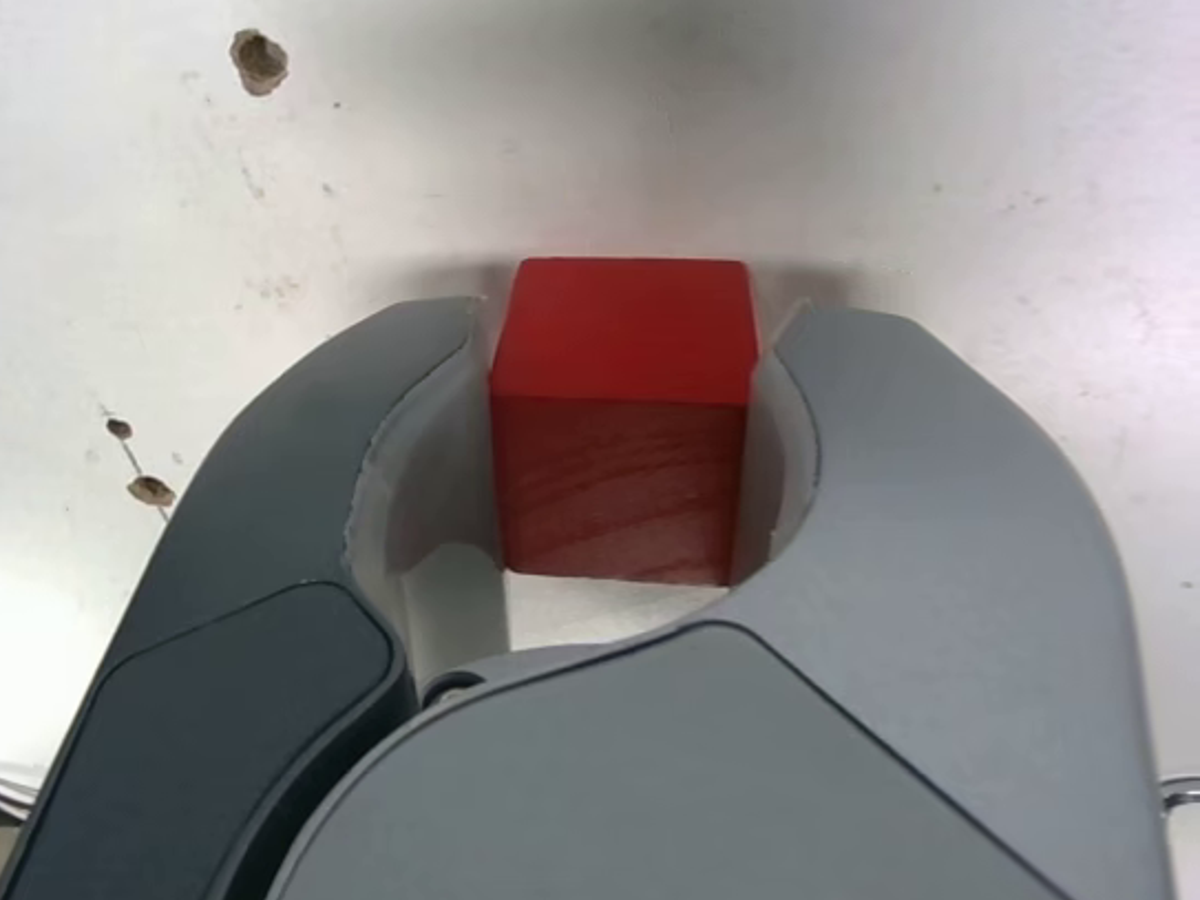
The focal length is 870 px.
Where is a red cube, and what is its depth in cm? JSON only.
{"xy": [622, 368], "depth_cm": 12.2}
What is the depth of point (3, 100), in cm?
15.3
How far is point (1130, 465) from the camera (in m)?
0.162
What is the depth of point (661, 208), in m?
0.145
